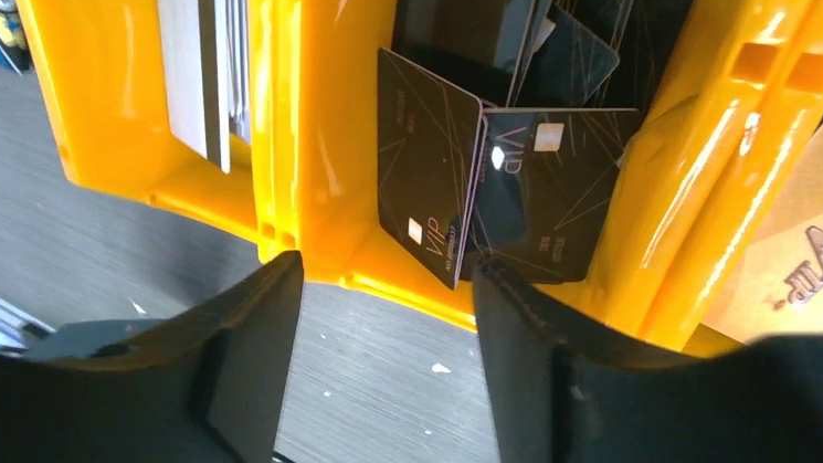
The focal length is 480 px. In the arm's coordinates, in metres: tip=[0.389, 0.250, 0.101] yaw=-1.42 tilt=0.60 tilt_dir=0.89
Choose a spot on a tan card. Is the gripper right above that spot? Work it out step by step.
Tan card: at (804, 264)
Going straight down, the gripper lands at: (437, 202)
Error right in the image ≈ 0.123 m
Error up in the image ≈ -0.005 m
Image right, in the arm's axes = (cos(yaw), sin(yaw)) = (cos(-1.42), sin(-1.42)) = (0.150, -0.989)
Image up, in the arm's axes = (-sin(yaw), cos(yaw)) = (0.989, 0.150)
Move = error right · image right + error up · image up = 0.123 · (0.150, -0.989) + (-0.005) · (0.989, 0.150) = (0.014, -0.122) m
New position = tip + move = (0.389, 0.250) + (0.014, -0.122) = (0.403, 0.128) m
Length of the move = √(0.014² + (-0.122)²) = 0.123 m
Lined up (within 0.02 m)? 0.123 ≥ 0.02, so no
